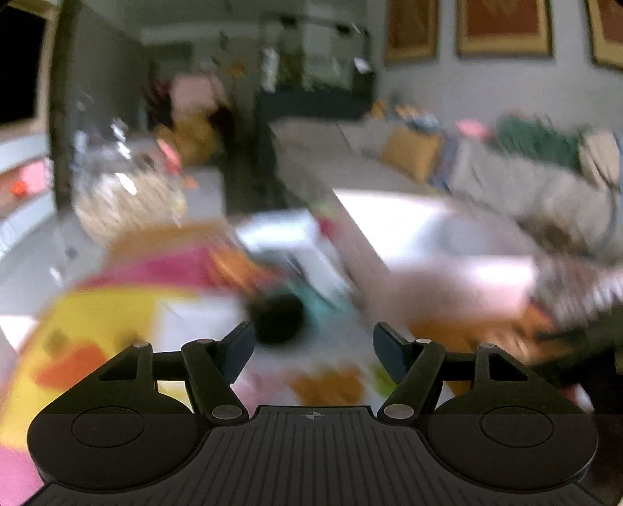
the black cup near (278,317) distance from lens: 21.8 cm.
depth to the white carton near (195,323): 20.9 cm.
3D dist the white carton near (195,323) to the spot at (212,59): 433.0 cm.
